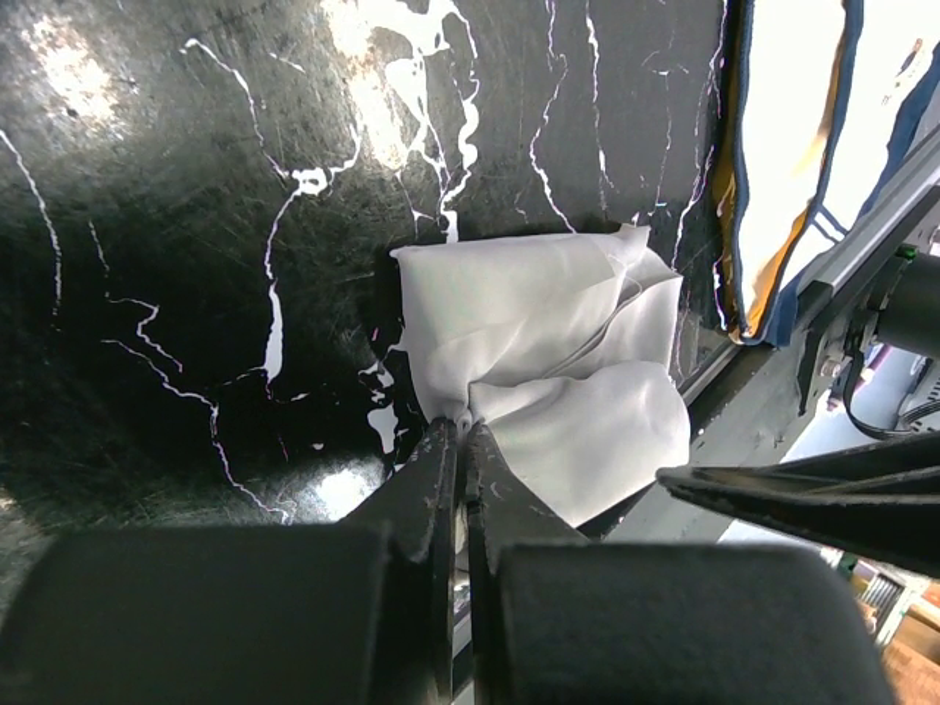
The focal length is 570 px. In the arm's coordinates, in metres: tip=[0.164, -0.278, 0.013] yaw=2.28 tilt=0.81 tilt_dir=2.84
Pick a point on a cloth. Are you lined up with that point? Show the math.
Cloth: at (536, 337)
Where the gripper would land if lowered straight down: (449, 422)
Error right in the image ~ 0.025 m
Error up in the image ~ 0.021 m
Image right, in the arm's axes = (cos(yaw), sin(yaw)) = (cos(2.28), sin(2.28)) = (-0.651, 0.759)
Image up, in the arm's axes = (-sin(yaw), cos(yaw)) = (-0.759, -0.651)
Move = error right * image right + error up * image up = 0.025 * (-0.651, 0.759) + 0.021 * (-0.759, -0.651) = (-0.032, 0.005) m
Goal = tip + move = (0.164, -0.278) + (-0.032, 0.005) = (0.132, -0.273) m
Distance to move = sqrt((-0.032)**2 + 0.005**2) = 0.032 m
Lined up (within 0.02 m)? 0.032 >= 0.02, so no
